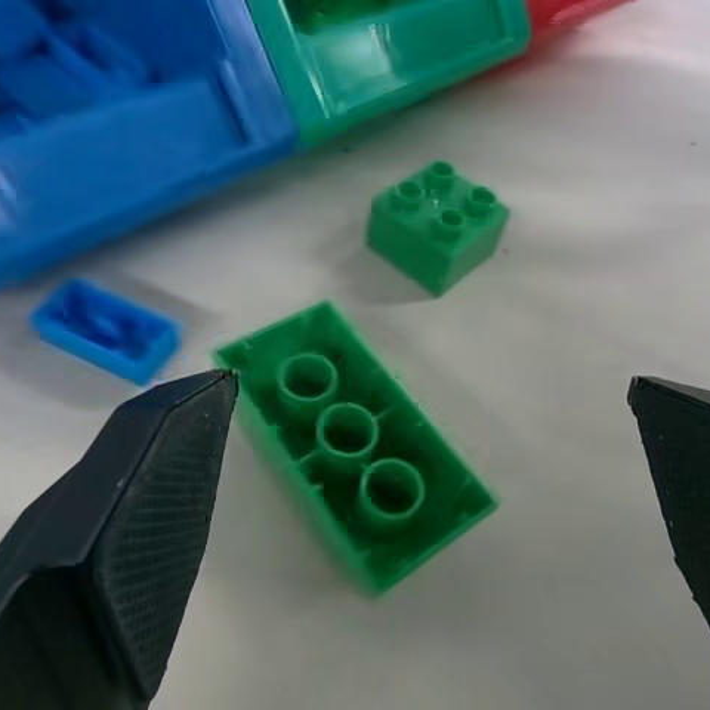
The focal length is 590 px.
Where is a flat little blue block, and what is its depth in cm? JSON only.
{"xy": [104, 324], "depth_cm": 15.3}
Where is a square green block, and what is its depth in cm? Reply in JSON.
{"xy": [437, 222], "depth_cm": 17.6}
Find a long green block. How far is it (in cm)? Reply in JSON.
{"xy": [355, 443], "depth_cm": 13.6}
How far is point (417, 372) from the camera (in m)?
0.16
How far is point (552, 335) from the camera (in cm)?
17.9
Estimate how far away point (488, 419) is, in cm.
15.4
